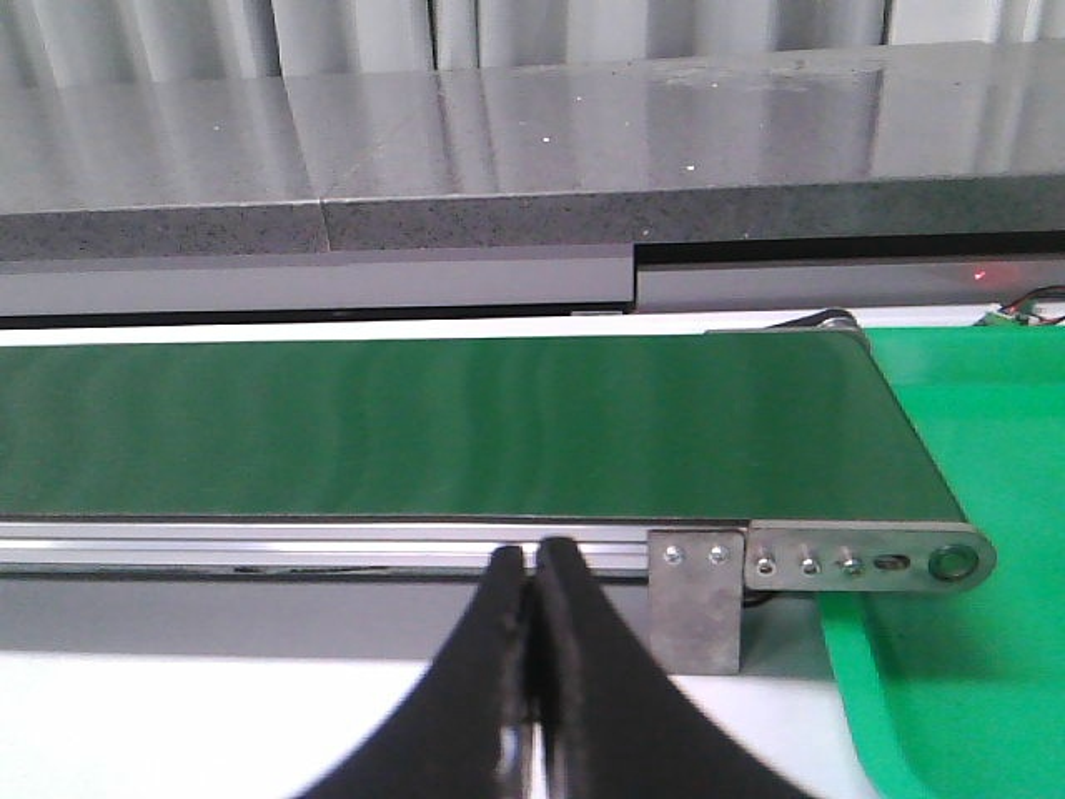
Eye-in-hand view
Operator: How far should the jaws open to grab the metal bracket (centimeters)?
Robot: about 3.4 cm
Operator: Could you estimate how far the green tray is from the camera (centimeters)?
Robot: about 30.9 cm
